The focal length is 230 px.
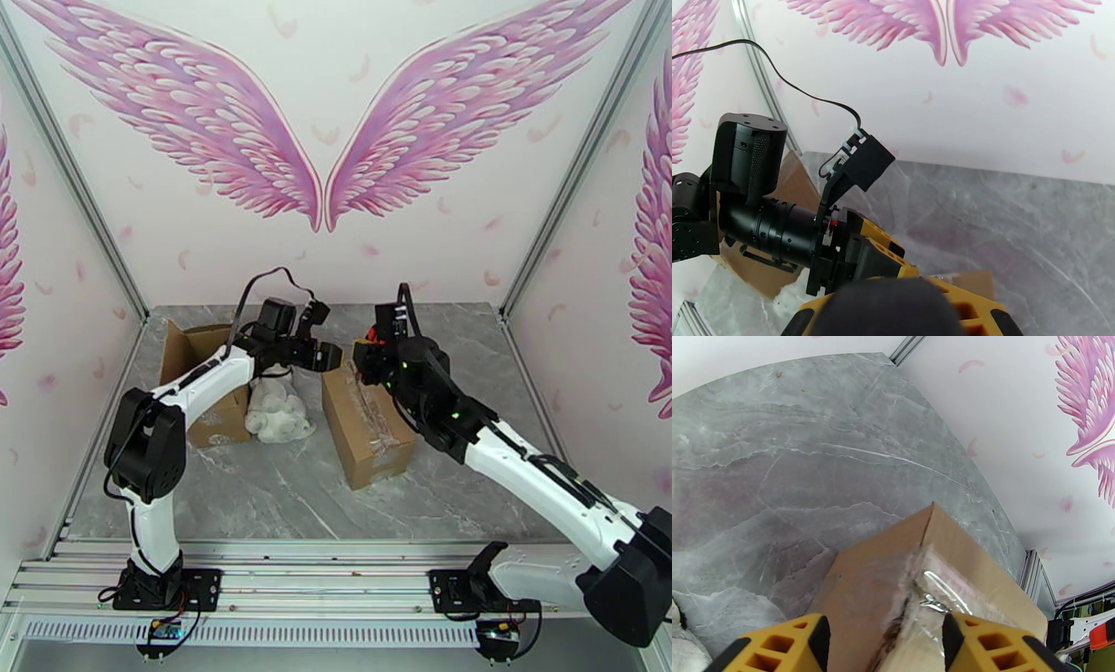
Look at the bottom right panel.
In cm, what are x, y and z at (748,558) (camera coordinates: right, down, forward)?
(-15.2, 5.3, 21.4)

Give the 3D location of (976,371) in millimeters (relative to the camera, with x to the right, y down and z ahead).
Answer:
(233, -362, 495)

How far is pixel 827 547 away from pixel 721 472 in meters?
0.166

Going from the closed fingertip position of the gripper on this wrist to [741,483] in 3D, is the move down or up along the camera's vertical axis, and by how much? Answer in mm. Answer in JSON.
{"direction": "up", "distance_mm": 79}

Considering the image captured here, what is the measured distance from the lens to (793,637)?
66mm

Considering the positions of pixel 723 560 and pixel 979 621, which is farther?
pixel 723 560

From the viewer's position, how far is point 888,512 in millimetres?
346

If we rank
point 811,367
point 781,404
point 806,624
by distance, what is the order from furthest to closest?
point 811,367
point 781,404
point 806,624

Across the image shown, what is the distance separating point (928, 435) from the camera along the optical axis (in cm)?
48.3

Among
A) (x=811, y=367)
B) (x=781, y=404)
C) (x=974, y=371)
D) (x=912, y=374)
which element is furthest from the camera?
(x=912, y=374)

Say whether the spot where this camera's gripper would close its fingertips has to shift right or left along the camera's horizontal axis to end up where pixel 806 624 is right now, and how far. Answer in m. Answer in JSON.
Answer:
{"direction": "left", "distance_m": 0.033}

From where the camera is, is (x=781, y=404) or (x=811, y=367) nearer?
(x=781, y=404)

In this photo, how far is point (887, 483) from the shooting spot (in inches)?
14.36

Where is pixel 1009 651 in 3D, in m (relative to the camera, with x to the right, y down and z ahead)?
(0.038, 0.045, 0.055)

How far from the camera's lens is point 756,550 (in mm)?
223

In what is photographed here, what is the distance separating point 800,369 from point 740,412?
0.513 ft

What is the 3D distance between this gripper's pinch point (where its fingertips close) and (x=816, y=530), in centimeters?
20.5

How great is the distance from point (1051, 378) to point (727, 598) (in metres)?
0.735

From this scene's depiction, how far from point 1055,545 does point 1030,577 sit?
14.5 centimetres

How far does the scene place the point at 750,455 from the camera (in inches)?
9.94

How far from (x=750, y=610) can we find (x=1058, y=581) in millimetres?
875

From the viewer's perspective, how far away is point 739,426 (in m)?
0.253

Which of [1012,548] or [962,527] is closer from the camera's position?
[962,527]

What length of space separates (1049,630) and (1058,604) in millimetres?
432

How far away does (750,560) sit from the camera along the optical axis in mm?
215

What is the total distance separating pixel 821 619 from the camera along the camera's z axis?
83mm

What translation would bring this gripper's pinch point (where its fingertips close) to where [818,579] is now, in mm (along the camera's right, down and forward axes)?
(-82, 33, 163)
